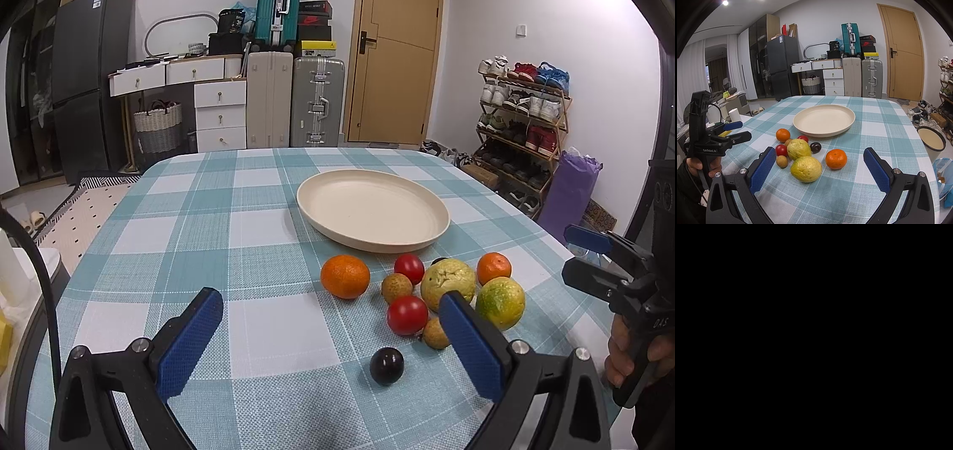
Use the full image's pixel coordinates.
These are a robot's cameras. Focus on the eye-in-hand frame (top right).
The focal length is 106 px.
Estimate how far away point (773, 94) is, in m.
2.41
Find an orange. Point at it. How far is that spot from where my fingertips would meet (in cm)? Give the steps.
Where the fingertips would meet: pixel (820, 148), depth ≈ 12.9 cm
Orange: pixel (836, 158), depth ≈ 17.5 cm
Ahead = object depth - fingertip depth = 17.5 - 12.9 = 4.6 cm
Right of the fingertips ≈ 2.8 cm
Down from the fingertips ≈ 3.2 cm
Distance = sqrt(ahead^2 + right^2 + down^2) = sqrt(4.6^2 + 2.8^2 + 3.2^2) = 6.3 cm
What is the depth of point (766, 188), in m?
0.15
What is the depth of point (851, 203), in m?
0.12
